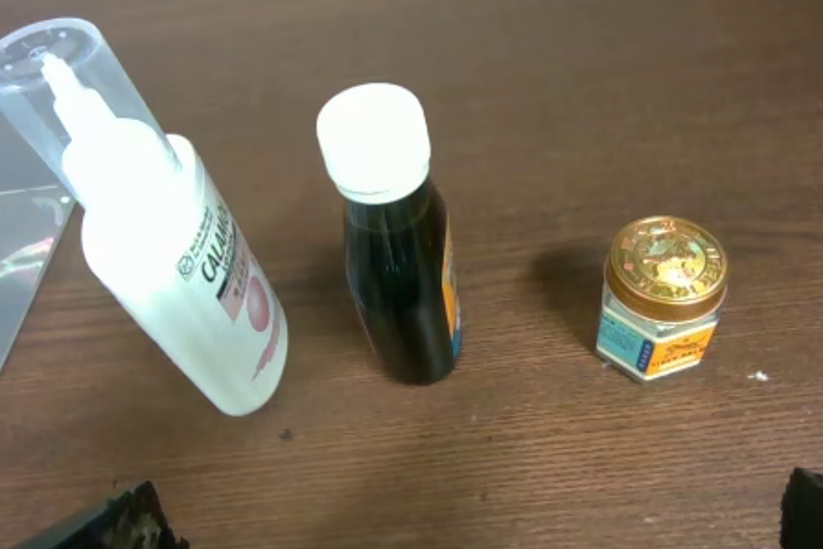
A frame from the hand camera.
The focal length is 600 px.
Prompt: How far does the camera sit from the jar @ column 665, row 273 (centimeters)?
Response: 19.5 cm

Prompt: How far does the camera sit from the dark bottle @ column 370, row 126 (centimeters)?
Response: 16.2 cm

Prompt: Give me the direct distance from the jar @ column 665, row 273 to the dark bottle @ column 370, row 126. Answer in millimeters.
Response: 105 mm

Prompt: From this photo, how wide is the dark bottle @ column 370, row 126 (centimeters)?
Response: 3.2 cm

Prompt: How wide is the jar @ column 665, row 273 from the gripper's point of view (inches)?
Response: 1.5 in

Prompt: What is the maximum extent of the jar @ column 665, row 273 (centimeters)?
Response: 5.9 cm

